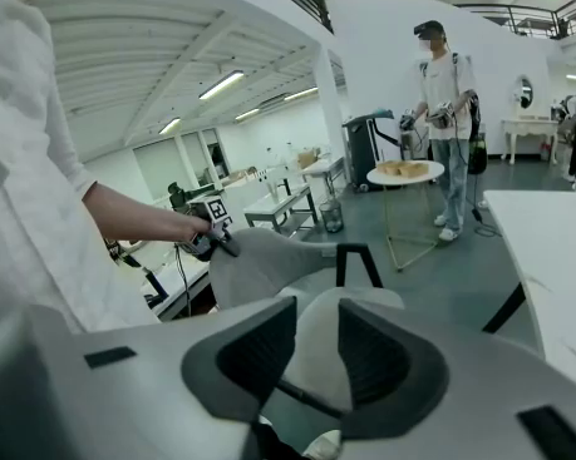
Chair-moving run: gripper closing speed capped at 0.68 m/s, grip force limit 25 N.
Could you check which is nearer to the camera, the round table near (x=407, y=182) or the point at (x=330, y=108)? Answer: The round table near (x=407, y=182)
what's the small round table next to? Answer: It's next to the standing person in jeans.
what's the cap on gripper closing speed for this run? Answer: The gripper closing speed is capped at 0.68 m/s.
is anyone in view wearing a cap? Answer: Yes, the standing person.
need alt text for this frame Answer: Wide-angle gripper view of a bright workshop, with a hand-held device near a grey chair and a person standing in the background.
